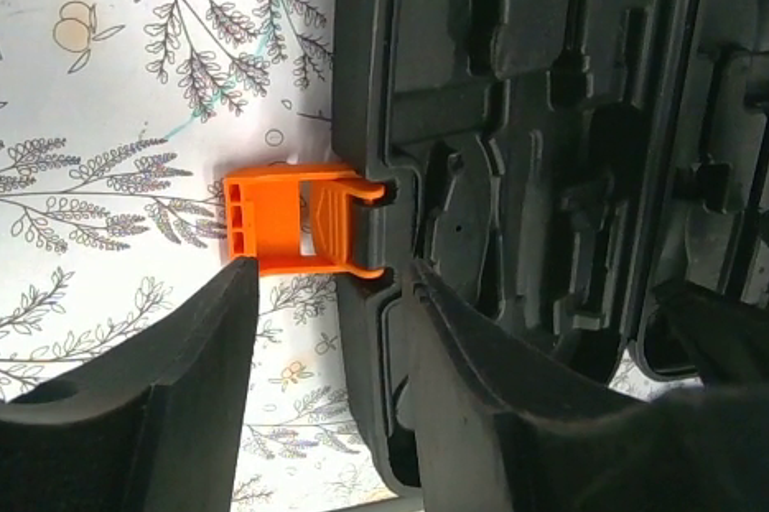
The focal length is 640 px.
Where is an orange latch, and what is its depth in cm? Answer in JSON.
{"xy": [264, 229], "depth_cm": 20.8}
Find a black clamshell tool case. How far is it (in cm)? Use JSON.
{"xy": [600, 25], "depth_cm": 23.3}
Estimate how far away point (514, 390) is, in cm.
7.4
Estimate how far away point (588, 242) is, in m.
0.271
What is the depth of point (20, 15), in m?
0.163
